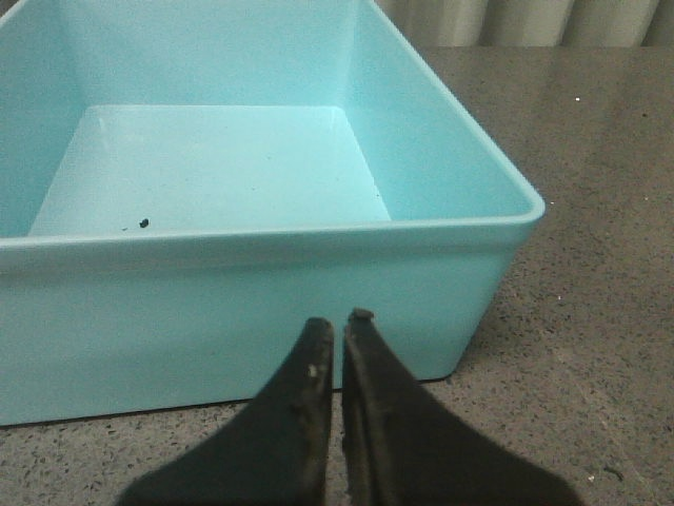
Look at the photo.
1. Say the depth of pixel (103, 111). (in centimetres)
It's 42.5 cm away.
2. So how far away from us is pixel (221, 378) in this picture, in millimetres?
Close to 212 mm.
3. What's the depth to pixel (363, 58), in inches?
The depth is 15.6 in.
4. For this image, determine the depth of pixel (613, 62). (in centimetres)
About 65.3 cm from the camera.
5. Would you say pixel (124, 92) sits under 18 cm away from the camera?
No
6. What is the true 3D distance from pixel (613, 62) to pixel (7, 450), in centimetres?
About 71.5 cm apart.
